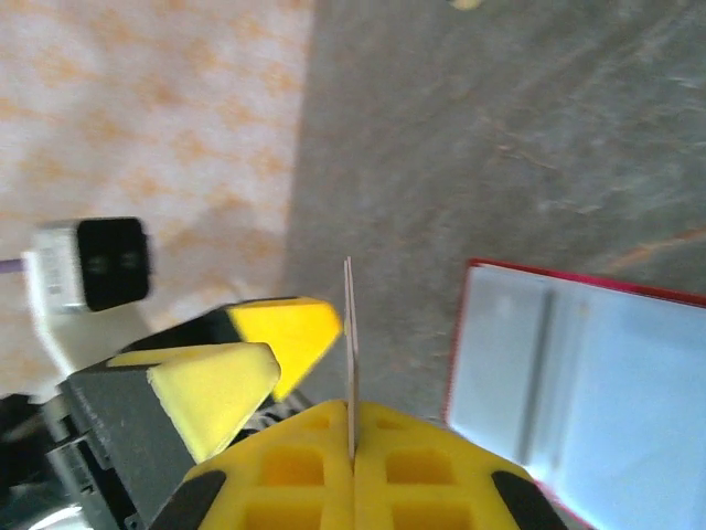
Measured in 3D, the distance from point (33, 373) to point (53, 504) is 20 in.
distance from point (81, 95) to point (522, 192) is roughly 25 in
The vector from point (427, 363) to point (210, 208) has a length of 20 in.
